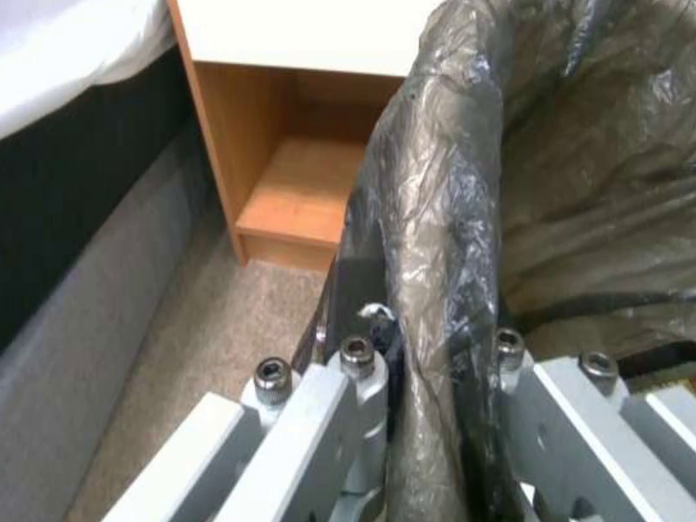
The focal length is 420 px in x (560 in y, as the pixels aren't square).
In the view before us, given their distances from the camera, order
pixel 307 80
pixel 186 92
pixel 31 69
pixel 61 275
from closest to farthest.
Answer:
pixel 31 69 < pixel 61 275 < pixel 186 92 < pixel 307 80

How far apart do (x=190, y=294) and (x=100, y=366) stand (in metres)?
0.17

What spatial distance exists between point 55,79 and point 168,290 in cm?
36.1

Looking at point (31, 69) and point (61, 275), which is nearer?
point (31, 69)

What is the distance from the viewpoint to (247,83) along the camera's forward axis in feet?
2.12

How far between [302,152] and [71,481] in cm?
50.1

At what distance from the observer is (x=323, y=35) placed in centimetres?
45.1

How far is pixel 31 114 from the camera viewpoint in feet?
1.13

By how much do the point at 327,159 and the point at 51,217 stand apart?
432 millimetres

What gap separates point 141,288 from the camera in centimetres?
60.9

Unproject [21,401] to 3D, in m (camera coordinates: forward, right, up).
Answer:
(0.414, -0.324, -0.105)

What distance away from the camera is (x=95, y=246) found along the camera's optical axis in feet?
1.65

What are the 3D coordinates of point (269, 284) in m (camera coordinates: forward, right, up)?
(0.685, -0.127, -0.029)

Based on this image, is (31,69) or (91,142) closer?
(31,69)

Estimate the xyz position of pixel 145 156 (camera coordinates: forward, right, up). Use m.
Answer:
(0.551, -0.269, 0.104)

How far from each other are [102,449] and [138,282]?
0.565 feet

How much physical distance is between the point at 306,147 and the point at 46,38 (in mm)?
452

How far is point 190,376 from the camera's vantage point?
601mm

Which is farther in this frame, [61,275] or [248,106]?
[248,106]

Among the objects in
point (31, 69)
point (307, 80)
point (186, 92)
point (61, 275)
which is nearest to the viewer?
point (31, 69)

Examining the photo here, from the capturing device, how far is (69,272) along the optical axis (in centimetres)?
46.4

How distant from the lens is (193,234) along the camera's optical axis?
750 mm

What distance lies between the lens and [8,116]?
0.33 m
